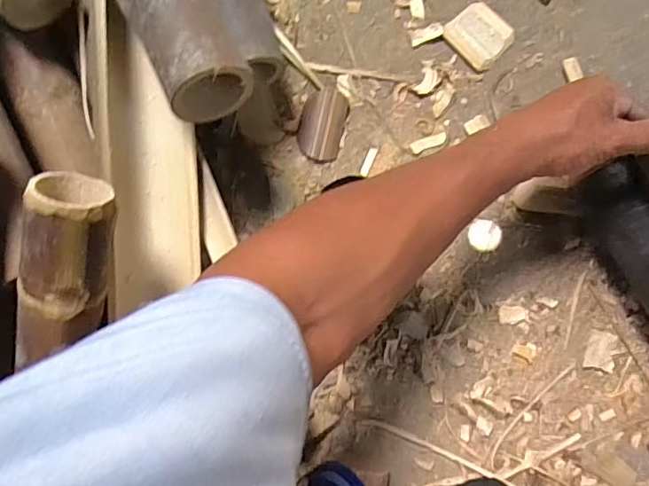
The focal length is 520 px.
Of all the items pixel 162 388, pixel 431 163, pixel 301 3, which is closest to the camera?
pixel 162 388

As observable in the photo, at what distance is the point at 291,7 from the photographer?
1.799 ft

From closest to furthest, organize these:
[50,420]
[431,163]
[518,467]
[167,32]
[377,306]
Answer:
1. [50,420]
2. [377,306]
3. [431,163]
4. [167,32]
5. [518,467]

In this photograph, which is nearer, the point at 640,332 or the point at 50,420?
the point at 50,420

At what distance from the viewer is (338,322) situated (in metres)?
0.26

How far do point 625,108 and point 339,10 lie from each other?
300 mm

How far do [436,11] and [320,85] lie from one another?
143 mm

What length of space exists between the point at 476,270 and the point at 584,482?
0.22 metres

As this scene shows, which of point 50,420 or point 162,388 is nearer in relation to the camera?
point 50,420

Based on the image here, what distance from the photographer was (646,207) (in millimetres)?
434

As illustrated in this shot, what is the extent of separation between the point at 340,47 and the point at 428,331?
304 mm

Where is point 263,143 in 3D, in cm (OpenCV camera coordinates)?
(-6.2, -10.2, 53.4)

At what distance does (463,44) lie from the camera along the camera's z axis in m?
0.53

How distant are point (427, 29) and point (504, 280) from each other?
0.27m

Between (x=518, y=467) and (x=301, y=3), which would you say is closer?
(x=518, y=467)

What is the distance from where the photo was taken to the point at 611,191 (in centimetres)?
45.3

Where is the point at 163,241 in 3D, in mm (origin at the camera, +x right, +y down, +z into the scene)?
(-143, -1, 465)

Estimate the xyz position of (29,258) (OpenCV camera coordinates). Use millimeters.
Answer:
(-197, 10, 350)

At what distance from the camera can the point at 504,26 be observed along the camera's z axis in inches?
20.67

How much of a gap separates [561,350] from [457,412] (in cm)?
11.7

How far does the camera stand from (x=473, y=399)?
1.660 ft

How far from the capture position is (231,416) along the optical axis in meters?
0.16

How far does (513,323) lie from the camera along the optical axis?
0.51 metres
